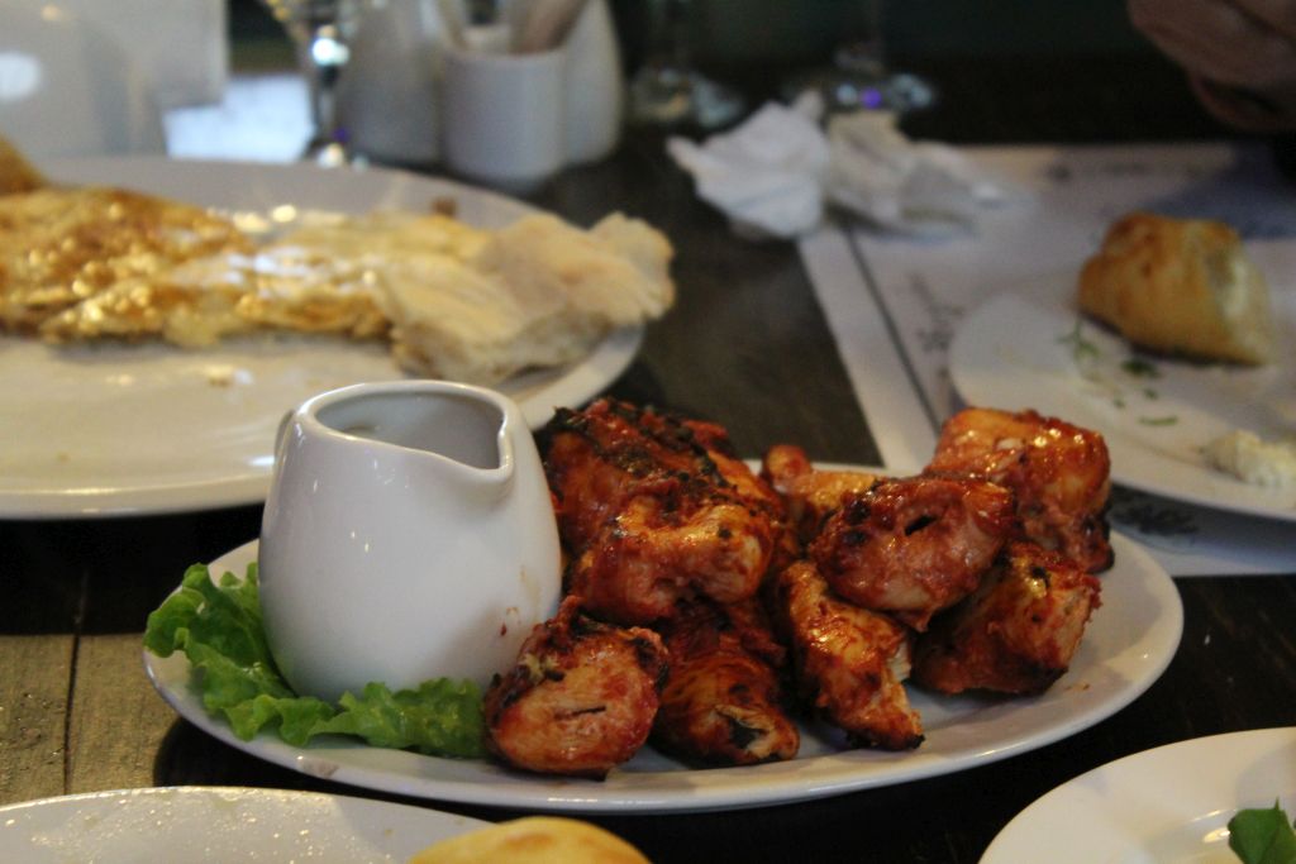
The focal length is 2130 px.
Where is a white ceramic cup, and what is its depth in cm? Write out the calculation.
Location: (406, 536)
Edge pixels: (325, 697), (479, 388)
Size in pixels = sqrt((479 - 325)**2 + (697 - 388)**2) = 345 px
Physical size ~ 8.2 cm
Distance = focal length * physical size / size in pixels = 2130 * 8.2 / 345 = 50.6 cm
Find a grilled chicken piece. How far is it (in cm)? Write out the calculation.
Location: (654, 510)
Edge pixels: (541, 435), (761, 578)
Size in pixels = sqrt((761 - 541)**2 + (578 - 435)**2) = 262 px
Physical size ~ 6.6 cm
Distance = focal length * physical size / size in pixels = 2130 * 6.6 / 262 = 53.7 cm
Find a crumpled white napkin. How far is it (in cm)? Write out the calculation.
Location: (834, 171)
Edge pixels: (671, 156), (1027, 195)
Size in pixels = sqrt((1027 - 671)**2 + (195 - 156)**2) = 358 px
Physical size ~ 16.9 cm
Distance = focal length * physical size / size in pixels = 2130 * 16.9 / 358 = 100.6 cm
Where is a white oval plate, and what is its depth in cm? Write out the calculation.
Location: (820, 762)
Edge pixels: (182, 715), (1163, 668)
Size in pixels = sqrt((1163 - 182)**2 + (715 - 668)**2) = 982 px
Physical size ~ 23.3 cm
Distance = focal length * physical size / size in pixels = 2130 * 23.3 / 982 = 50.5 cm
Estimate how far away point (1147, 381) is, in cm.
79.1
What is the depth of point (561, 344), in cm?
76.5
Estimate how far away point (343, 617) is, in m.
0.51
